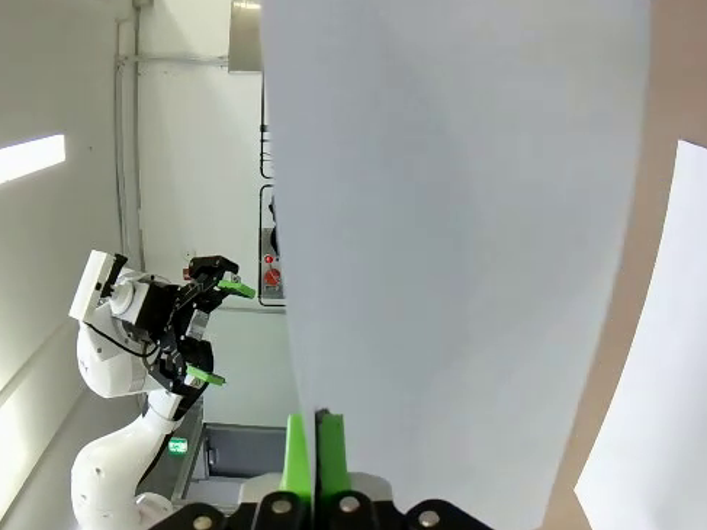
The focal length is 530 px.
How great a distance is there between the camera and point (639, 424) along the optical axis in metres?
0.319

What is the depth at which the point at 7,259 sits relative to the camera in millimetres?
2311

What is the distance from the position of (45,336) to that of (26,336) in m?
0.216

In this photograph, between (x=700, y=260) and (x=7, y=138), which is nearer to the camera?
(x=700, y=260)

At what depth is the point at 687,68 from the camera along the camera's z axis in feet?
0.891

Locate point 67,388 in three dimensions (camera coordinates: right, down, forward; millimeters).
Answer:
(-1844, 793, 2974)

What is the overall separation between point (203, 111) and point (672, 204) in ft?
13.238

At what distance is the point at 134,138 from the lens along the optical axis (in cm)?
392.0

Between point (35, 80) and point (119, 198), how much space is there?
152.4 cm

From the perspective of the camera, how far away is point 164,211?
13.546ft

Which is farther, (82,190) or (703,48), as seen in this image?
(82,190)

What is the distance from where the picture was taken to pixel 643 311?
32.9 cm

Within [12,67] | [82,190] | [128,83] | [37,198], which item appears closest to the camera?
[12,67]

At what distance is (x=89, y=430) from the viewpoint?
3252mm

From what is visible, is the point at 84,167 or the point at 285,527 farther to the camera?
the point at 84,167

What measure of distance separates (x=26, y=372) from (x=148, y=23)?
2.847m

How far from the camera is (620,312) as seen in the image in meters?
0.361

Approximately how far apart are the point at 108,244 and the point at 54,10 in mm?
1833

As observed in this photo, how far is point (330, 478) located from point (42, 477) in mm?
3269

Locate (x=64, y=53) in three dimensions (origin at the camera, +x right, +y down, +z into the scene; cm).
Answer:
(-177.6, -135.3, 274.3)

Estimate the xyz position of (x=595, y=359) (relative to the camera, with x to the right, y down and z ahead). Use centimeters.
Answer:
(19.7, 7.4, 39.0)

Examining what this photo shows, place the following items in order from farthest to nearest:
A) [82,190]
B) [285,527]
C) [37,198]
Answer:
1. [82,190]
2. [37,198]
3. [285,527]

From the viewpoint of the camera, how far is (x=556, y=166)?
155 millimetres
